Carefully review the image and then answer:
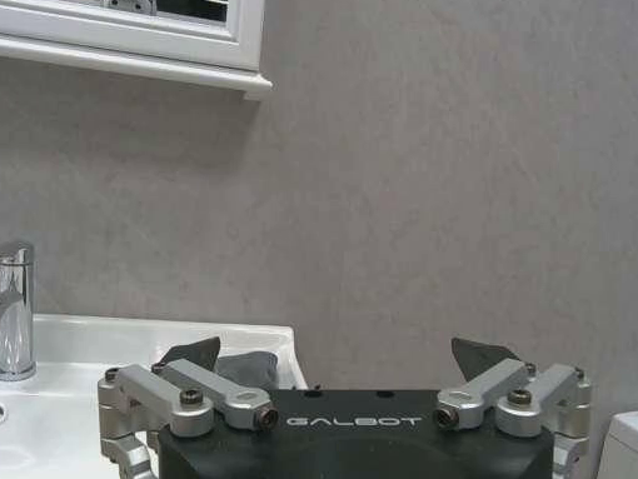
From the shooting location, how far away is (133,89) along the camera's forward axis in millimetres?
720

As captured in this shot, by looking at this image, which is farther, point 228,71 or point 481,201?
point 481,201

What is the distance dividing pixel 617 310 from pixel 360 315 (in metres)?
0.529

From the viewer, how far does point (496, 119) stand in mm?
855

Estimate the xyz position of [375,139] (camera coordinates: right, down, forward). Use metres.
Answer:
(0.094, -0.167, 0.813)

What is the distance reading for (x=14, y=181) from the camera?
2.313 feet

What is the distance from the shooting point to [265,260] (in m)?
0.804

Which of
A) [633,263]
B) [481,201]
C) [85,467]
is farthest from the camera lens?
[633,263]

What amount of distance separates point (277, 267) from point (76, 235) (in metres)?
0.312

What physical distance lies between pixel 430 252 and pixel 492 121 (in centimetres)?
25.1

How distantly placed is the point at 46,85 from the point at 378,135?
0.508 m

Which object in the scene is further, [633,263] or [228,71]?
[633,263]

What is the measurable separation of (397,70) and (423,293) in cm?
38.5

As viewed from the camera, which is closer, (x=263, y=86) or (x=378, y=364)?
(x=263, y=86)

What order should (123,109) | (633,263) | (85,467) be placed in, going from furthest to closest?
(633,263) → (123,109) → (85,467)

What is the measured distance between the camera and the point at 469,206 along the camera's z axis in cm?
86.9

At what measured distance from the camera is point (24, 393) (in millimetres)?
645

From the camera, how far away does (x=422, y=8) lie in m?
0.797

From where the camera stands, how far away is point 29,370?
0.683 m

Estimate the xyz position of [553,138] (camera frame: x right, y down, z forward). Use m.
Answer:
(0.425, -0.184, 0.885)

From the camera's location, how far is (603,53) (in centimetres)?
88.1

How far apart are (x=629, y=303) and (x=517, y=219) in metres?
0.313

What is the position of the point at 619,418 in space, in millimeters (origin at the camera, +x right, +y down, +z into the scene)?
(597, 355, 971)
